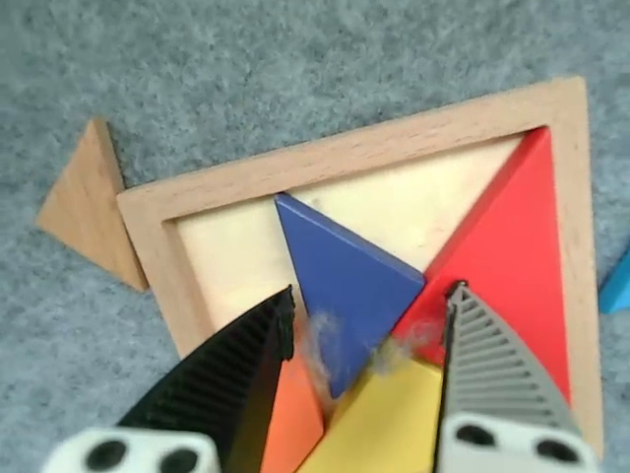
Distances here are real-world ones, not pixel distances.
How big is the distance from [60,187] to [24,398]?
81mm

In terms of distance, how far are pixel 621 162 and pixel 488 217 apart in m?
0.040

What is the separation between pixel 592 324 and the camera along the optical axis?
126 mm

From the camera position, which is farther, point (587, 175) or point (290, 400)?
point (290, 400)

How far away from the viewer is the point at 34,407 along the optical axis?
0.497 ft

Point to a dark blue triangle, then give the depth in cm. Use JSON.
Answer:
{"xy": [346, 276], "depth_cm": 12.2}

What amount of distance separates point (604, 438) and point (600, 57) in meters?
0.122

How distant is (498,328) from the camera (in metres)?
0.101

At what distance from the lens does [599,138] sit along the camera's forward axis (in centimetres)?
11.8

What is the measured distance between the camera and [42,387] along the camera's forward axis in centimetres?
14.9

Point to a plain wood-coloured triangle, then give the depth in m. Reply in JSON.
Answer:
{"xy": [89, 207], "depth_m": 0.119}

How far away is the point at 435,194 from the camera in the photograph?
0.122m

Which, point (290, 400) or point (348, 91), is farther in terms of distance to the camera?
point (290, 400)

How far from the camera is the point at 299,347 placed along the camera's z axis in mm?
130

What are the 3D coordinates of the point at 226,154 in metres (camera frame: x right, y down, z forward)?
(-0.024, -0.023, 0.122)

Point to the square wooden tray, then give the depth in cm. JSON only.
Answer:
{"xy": [346, 158], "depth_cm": 11.3}

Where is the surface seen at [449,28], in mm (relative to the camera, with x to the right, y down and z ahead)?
(33, -52, 111)

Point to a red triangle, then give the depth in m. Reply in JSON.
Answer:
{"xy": [512, 255], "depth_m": 0.119}

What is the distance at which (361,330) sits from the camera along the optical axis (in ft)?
0.417

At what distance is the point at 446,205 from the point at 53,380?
137 millimetres
